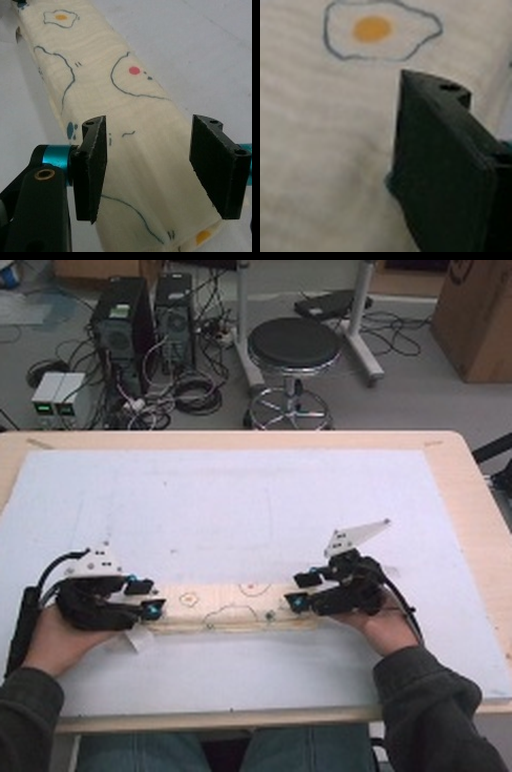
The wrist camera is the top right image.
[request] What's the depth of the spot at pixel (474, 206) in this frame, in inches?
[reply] 3.0
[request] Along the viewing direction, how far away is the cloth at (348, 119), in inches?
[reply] 4.8
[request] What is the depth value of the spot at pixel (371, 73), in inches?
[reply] 5.3
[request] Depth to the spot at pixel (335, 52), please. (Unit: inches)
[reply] 5.5
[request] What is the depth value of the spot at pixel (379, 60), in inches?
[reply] 5.5
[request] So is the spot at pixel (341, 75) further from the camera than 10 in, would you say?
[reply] No.
